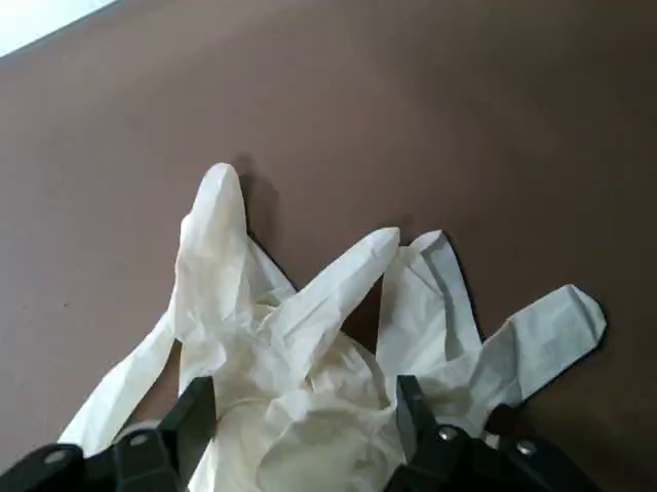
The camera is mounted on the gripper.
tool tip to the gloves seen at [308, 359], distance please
0.7 inches
